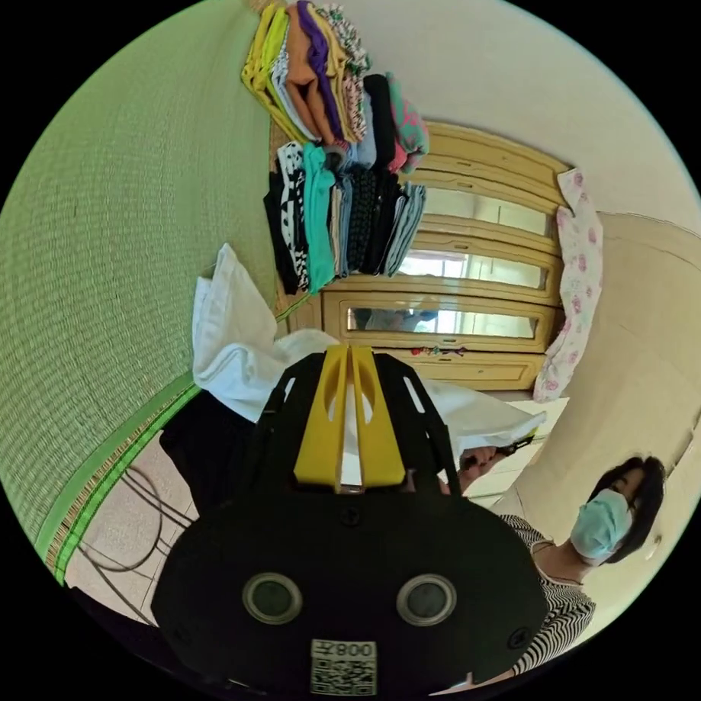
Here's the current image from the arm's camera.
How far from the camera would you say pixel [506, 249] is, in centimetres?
approximately 106.3 cm
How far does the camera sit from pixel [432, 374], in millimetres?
approximately 1499 mm
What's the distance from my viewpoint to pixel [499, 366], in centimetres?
approximately 140.7 cm
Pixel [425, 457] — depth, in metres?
approximately 0.065 m
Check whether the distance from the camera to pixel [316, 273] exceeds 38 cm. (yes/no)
yes
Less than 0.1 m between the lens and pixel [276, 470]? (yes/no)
yes
